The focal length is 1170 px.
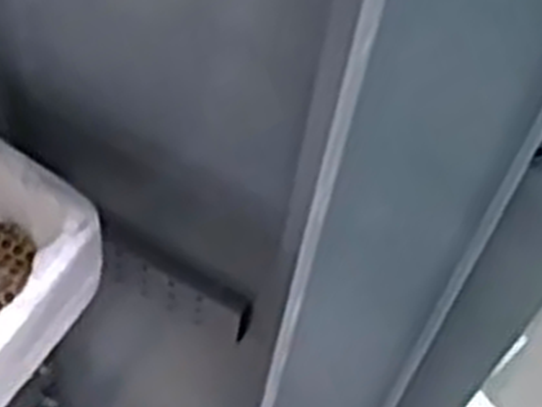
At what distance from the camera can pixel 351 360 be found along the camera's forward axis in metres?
1.359

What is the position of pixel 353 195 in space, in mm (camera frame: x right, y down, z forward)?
(80, -8, 1168)

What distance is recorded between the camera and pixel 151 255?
72.8 centimetres

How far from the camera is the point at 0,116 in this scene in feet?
2.192

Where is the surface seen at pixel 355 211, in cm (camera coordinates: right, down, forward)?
(8.3, 0.8, 118.9)

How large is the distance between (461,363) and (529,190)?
0.369 meters

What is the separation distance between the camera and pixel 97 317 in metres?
1.038

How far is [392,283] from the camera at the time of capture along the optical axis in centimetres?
126.3

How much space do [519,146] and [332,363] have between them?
437 millimetres

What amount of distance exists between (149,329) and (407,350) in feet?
1.243

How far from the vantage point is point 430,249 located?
46.99 inches

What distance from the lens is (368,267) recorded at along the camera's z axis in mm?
1258

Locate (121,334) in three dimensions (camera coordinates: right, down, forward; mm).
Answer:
(-134, 117, 1045)

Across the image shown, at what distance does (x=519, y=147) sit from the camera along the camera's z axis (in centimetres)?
103.2

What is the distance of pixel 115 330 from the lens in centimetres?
104.7

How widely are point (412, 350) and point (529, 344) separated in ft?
1.056
